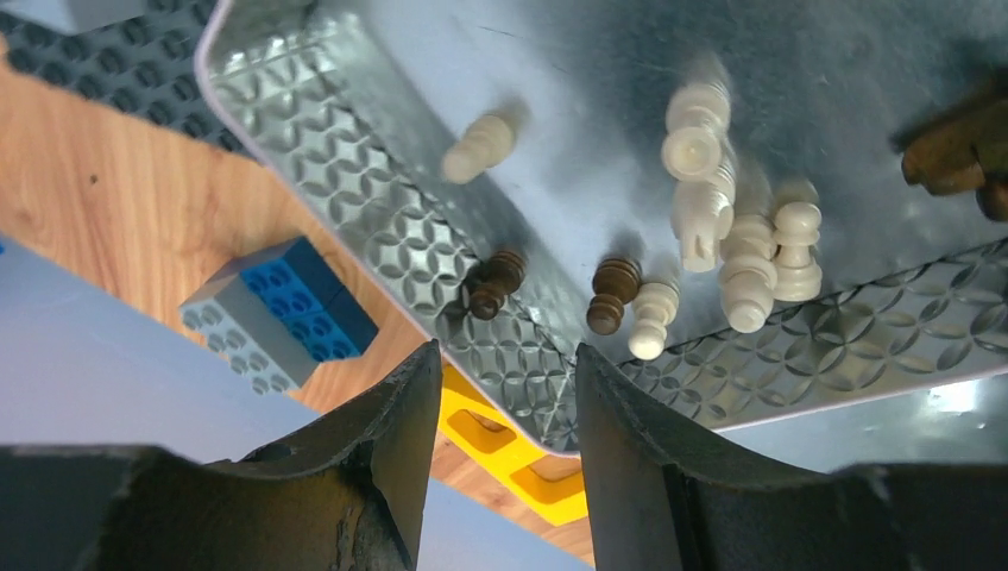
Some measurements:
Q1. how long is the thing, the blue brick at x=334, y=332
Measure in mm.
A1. 37

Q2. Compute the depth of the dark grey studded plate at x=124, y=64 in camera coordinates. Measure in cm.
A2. 19.5

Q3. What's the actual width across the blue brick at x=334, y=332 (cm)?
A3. 2.6

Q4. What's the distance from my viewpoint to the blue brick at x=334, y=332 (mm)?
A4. 255

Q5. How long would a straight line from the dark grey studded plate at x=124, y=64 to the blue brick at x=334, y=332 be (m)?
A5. 0.137

